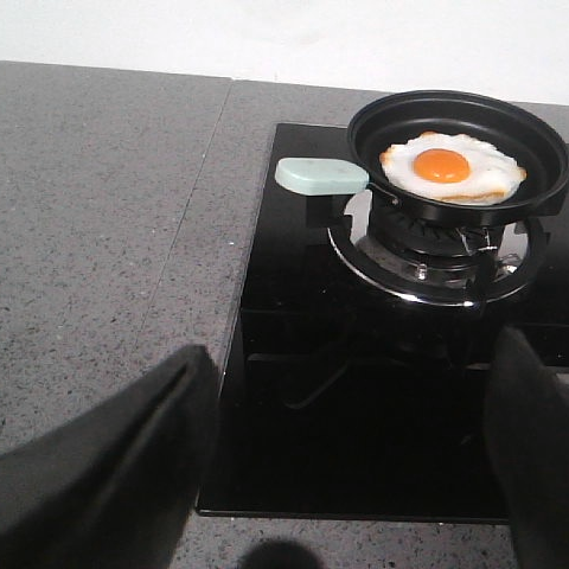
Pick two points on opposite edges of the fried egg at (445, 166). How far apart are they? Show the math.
True size ~ 10.5 cm
Opposite edges: (381, 155), (522, 179)
Size in pixels = sqrt((522 - 381)**2 + (179 - 155)**2) = 143 px
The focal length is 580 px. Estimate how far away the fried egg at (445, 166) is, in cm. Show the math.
Distance = focal length * true size / size in pixels = 580 * 10.5 / 143 = 42.6 cm
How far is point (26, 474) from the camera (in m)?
0.069
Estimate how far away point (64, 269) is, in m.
0.422
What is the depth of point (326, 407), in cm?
35.0
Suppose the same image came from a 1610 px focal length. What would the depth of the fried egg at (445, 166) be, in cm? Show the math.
Distance = focal length * true size / size in pixels = 1610 * 10.5 / 143 = 118.2 cm
